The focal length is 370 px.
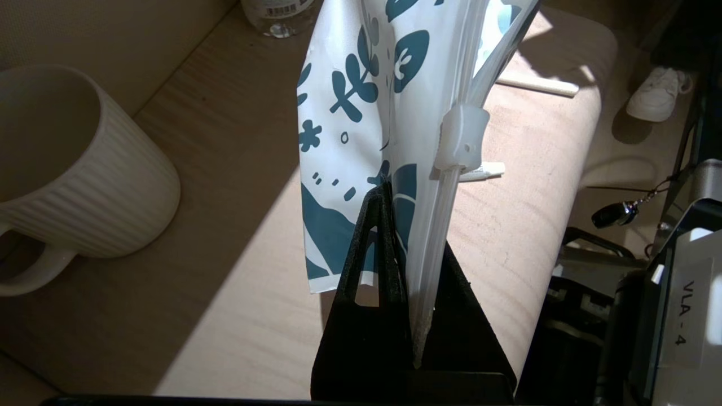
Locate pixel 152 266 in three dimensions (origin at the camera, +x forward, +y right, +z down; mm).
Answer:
(247, -141, 39)

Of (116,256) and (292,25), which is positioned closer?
(116,256)

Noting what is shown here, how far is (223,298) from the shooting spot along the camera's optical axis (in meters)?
0.241

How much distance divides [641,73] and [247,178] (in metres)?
1.407

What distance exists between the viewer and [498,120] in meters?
0.304

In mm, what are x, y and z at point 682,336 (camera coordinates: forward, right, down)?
(317, 279, 111)

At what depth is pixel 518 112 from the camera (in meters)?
0.308

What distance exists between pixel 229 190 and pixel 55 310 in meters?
0.131

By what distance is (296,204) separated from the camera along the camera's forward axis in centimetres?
27.0

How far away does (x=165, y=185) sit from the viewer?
248mm

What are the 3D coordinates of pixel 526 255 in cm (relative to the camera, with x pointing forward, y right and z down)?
(26.3, 11.9, 3.3)

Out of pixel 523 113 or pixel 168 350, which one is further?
pixel 523 113

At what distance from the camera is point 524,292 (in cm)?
25.4

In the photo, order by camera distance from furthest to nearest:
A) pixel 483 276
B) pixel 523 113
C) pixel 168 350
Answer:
pixel 523 113 > pixel 483 276 > pixel 168 350

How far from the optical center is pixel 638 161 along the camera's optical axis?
1089 mm

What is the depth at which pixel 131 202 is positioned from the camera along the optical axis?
220mm

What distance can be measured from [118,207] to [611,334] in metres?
0.524

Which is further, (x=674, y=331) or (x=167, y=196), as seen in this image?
(x=674, y=331)

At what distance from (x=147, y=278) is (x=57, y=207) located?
7.5cm

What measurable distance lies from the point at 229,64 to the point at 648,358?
0.472 metres

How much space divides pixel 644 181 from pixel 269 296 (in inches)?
48.11

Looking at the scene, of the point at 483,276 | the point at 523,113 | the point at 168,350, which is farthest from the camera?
the point at 523,113

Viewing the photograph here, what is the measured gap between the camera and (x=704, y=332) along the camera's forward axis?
0.978 feet
